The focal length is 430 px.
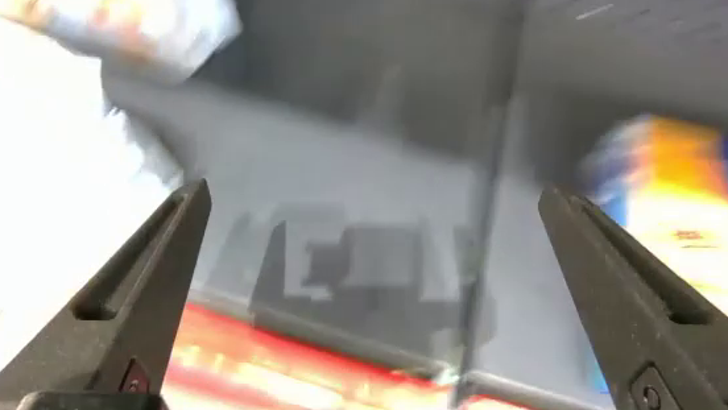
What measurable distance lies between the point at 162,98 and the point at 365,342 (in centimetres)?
21.0

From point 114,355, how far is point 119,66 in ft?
0.952

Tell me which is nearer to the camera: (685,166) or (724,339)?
(724,339)

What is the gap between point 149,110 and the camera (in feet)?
0.937

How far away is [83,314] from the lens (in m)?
0.075

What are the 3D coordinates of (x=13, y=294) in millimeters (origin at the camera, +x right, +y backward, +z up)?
(-196, -231, -50)

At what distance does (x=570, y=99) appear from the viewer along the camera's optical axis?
12.64 inches

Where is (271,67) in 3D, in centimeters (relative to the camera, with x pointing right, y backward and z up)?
(-6.7, -31.1, 9.9)

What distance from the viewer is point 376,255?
256 mm

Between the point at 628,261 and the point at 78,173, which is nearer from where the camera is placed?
the point at 628,261

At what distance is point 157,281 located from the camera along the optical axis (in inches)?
3.42

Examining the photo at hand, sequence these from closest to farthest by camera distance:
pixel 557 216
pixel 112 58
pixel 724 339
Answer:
pixel 724 339 < pixel 557 216 < pixel 112 58

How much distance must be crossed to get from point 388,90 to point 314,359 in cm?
18.8

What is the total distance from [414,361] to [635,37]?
30.7cm

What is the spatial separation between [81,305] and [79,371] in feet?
0.052

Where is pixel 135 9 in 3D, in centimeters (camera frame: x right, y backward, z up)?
(-13.6, -25.2, 11.7)

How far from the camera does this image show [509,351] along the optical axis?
0.239 meters

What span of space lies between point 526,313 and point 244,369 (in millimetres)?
159

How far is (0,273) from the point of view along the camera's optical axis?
23.3cm

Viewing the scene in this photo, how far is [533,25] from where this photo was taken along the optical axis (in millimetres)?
350

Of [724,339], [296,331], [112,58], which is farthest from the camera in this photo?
[112,58]

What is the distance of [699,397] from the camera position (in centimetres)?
6.8

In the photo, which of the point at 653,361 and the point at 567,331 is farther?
the point at 567,331
